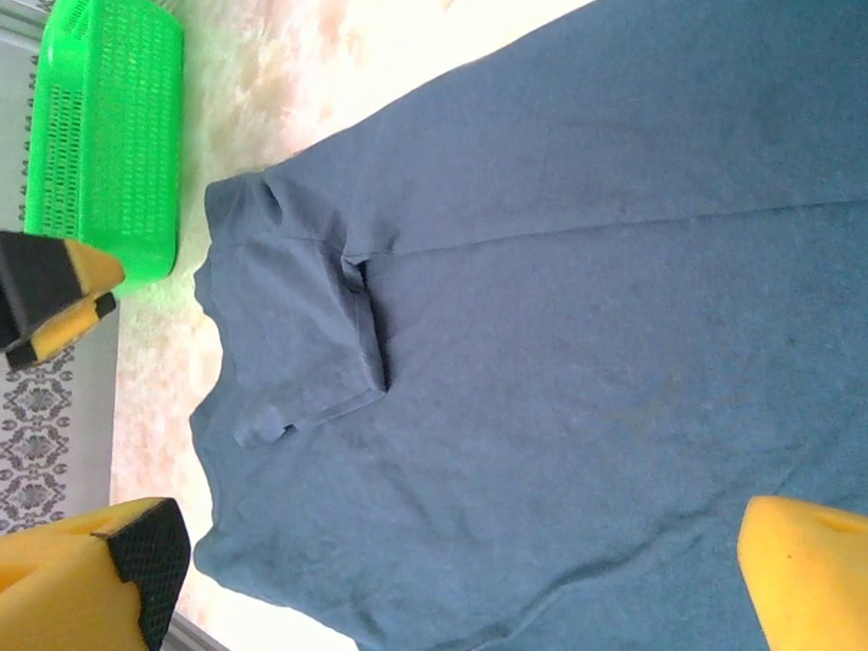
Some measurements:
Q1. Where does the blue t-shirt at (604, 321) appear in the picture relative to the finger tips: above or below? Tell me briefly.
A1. The blue t-shirt at (604, 321) appears above the finger tips in the picture.

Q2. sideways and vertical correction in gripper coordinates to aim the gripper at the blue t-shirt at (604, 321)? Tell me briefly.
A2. The gripper should go 2.5 in right and 1.6 in down.

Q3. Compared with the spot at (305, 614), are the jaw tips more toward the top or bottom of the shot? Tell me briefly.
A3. The jaw tips are closer to the top edge than the spot at (305, 614).

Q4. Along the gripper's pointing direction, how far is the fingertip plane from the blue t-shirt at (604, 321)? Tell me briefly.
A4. Roughly 6.1 in.

